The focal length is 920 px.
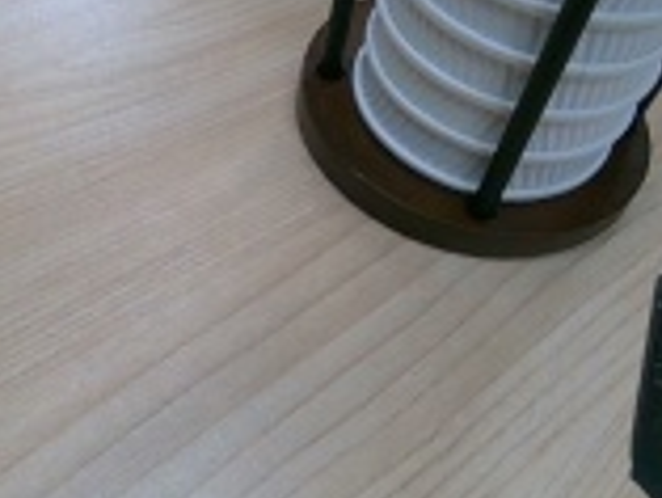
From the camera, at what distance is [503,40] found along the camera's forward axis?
8.78 inches

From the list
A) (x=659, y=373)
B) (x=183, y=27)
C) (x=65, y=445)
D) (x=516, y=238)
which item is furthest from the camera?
(x=183, y=27)

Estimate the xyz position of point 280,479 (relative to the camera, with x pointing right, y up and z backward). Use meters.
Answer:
(-0.012, -0.053, -0.208)

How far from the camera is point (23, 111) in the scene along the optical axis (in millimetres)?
262

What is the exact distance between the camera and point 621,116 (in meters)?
0.256

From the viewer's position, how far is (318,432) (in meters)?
0.218

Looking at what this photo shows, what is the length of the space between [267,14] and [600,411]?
166mm

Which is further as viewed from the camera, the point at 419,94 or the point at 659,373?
the point at 419,94

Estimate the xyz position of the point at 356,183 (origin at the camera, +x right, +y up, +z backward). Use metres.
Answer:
(0.006, 0.018, -0.261)

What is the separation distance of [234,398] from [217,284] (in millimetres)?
34

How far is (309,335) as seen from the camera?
234 millimetres

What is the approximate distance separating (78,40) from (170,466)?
0.148m

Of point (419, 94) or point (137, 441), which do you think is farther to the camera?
point (419, 94)

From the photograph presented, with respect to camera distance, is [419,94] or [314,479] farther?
[419,94]

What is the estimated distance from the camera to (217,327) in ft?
0.755

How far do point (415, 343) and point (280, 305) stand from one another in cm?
3.6

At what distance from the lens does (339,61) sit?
0.274 meters

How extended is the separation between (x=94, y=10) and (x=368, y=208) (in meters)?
0.115

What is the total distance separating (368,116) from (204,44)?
6.6 cm

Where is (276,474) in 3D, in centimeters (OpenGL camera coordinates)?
(-1.3, -5.2, -20.9)

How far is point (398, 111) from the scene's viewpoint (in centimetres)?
25.7

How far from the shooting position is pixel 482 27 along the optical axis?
224mm

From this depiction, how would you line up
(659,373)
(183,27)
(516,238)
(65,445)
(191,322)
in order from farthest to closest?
(183,27) > (516,238) > (191,322) > (65,445) > (659,373)
